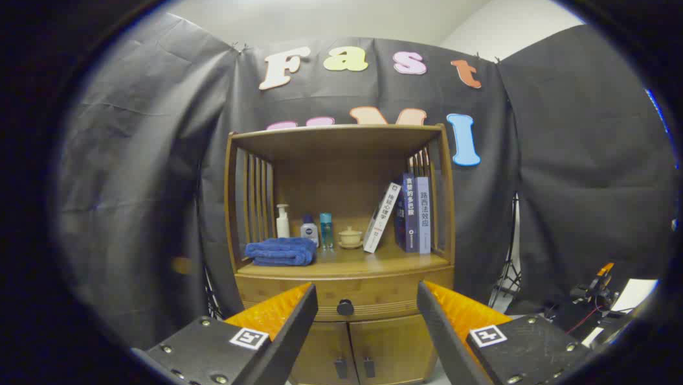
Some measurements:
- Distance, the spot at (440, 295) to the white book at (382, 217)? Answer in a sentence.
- Measured point to point, the spot at (440, 295) and the white book at (382, 217) are 53.1 cm apart.
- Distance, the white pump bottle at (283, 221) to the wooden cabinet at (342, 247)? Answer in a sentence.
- Measured point to point, the white pump bottle at (283, 221) and the wooden cabinet at (342, 247) are 23.5 cm apart.
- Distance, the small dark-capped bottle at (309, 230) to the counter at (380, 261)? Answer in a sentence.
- Measured point to point, the small dark-capped bottle at (309, 230) and the counter at (380, 261) are 30.7 cm apart.
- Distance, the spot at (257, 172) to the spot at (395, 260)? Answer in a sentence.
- Measured point to point, the spot at (257, 172) and the spot at (395, 260) are 53.0 cm apart.
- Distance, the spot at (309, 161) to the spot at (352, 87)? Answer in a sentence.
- Measured point to point, the spot at (309, 161) and the spot at (352, 87) are 48.6 cm apart.
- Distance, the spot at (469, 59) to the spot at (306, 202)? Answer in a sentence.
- Measured point to point, the spot at (469, 59) and the spot at (306, 202) are 148.4 cm apart.
